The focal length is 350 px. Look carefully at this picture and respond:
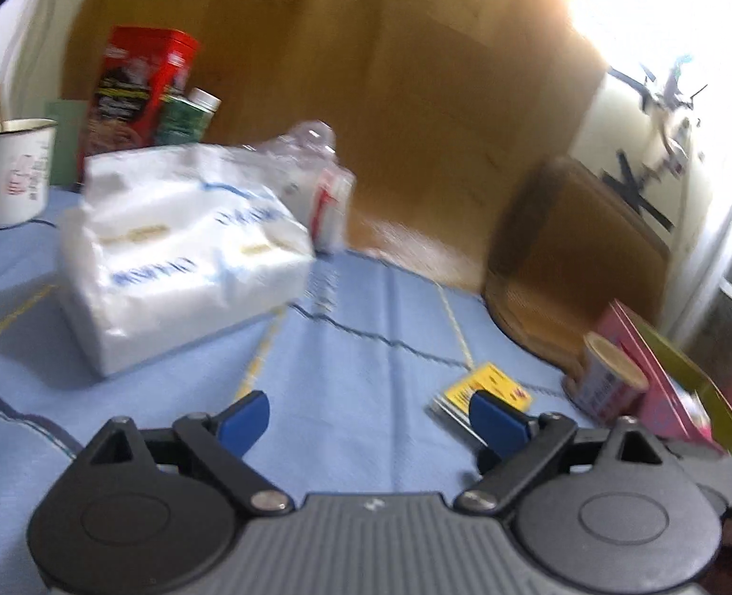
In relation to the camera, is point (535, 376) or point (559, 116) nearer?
point (535, 376)

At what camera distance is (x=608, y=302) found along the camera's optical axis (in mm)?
478

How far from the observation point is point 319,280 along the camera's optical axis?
1.011ft

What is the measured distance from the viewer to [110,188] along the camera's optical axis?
12.6 centimetres

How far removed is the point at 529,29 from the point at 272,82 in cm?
34.4

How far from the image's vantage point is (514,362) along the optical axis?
315 mm

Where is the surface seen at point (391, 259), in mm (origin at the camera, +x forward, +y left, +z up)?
(437, -31, 47)

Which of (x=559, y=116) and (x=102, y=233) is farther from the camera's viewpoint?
(x=559, y=116)

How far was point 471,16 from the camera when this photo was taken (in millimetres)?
328

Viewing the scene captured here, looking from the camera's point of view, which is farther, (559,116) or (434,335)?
(559,116)

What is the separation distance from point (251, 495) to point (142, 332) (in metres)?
0.12

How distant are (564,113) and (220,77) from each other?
0.46 meters

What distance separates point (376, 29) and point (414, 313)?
13.58 inches

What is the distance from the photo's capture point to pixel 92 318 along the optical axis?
0.12 metres

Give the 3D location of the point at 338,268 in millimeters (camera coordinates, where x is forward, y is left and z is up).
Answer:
(351, 28, 29)

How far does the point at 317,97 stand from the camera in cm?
38.2

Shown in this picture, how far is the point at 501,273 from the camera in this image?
0.47 meters
